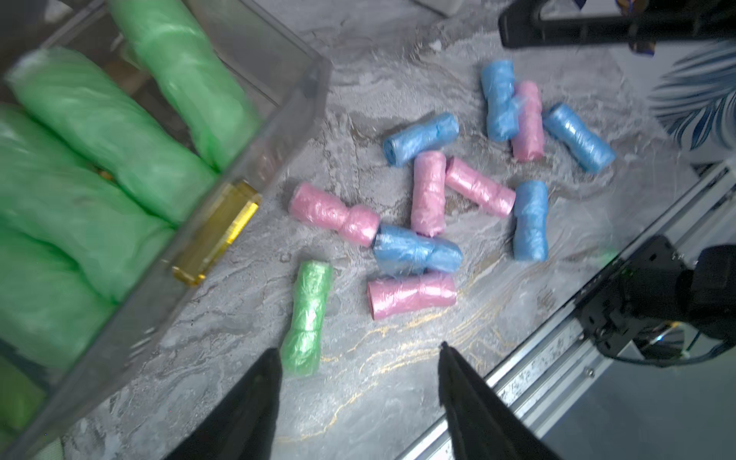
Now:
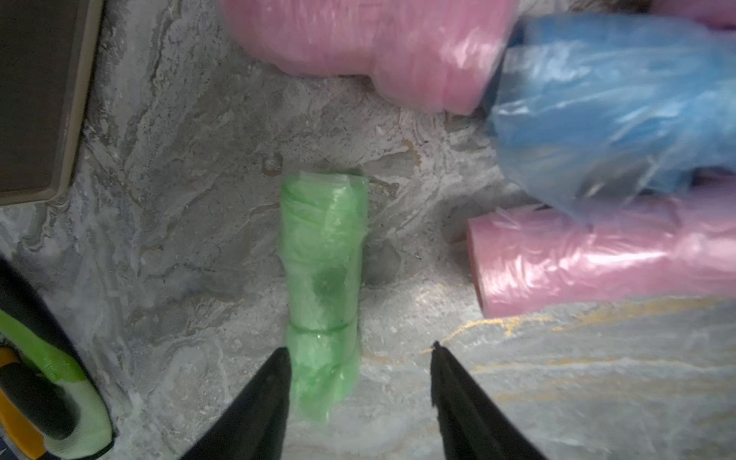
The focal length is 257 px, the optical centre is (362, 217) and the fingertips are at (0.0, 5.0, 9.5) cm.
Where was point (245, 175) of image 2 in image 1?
[269, 261]
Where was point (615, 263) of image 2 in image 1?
[408, 294]
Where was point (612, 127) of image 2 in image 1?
[400, 255]
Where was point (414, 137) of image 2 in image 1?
[349, 252]
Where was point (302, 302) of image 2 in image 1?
[304, 315]
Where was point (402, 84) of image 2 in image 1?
[349, 236]
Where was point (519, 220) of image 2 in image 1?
[383, 281]
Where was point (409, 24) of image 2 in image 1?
[353, 222]
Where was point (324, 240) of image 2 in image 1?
[318, 287]
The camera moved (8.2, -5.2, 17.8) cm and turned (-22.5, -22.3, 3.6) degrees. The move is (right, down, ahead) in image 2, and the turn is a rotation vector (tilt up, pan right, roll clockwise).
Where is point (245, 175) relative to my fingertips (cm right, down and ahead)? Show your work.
Match in image 1: (269, 261)
Lens distortion: small
Without the rotation = (269, 261) rotated by (22.5, 22.3, -3.6) degrees = (373, 160)
Shift in x = 373 - 245 = 128 px
Pixels from centre = 373 - 362 = 11 px
Depth = (focal length * move right - pixels from centre * move ahead) / shift = (257 * 8.2 - 11 * 17.8) / 128 = (2107.4 - 195.8) / 128 = 1911.6 / 128 = 14.9 cm
Right of the camera = (x - centre x) * depth / focal length = (245 - 362) * 14.9 / 257 = -6.8 cm
Down from the camera = (y - centre y) * depth / focal length = (175 - 217) * 14.9 / 257 = -2.4 cm
From the fingertips = (right, down, depth) - fingertips = (-6.8, -2.4, 14.9) - (0.0, 5.0, 9.5) = (-6.8, -7.4, 5.4) cm
Between the fingers? no
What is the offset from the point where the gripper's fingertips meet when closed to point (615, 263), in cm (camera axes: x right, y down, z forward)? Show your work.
Match in image 1: (408, 294)
Lens distortion: small
Without the rotation = (408, 294) rotated by (22.5, 22.3, -3.6) degrees = (524, 187)
Shift in x = 524 - 615 = -91 px
Pixels from centre = 524 - 362 = 162 px
Depth = (focal length * move right - pixels from centre * move ahead) / shift = (257 * 8.2 - 162 * 17.8) / (-91) = (2107.4 - 2883.6) / (-91) = -776.2 / (-91) = 8.5 cm
Right of the camera = (x - centre x) * depth / focal length = (615 - 362) * 8.5 / 257 = 8.4 cm
Down from the camera = (y - centre y) * depth / focal length = (263 - 217) * 8.5 / 257 = 1.5 cm
From the fingertips = (right, down, depth) - fingertips = (8.4, 1.5, 8.5) - (0.0, 5.0, 9.5) = (8.4, -3.5, -1.0) cm
Between the fingers? no
